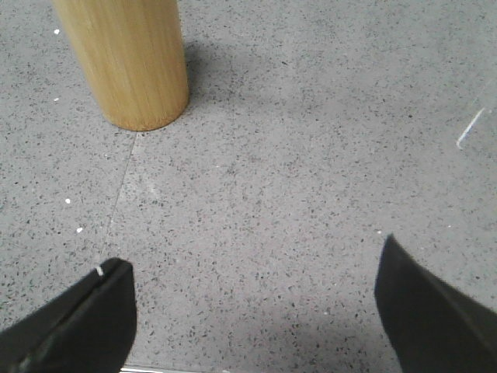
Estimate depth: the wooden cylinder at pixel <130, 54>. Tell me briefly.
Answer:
Along the camera's viewing axis, the wooden cylinder at pixel <130, 54> is 258 mm out.
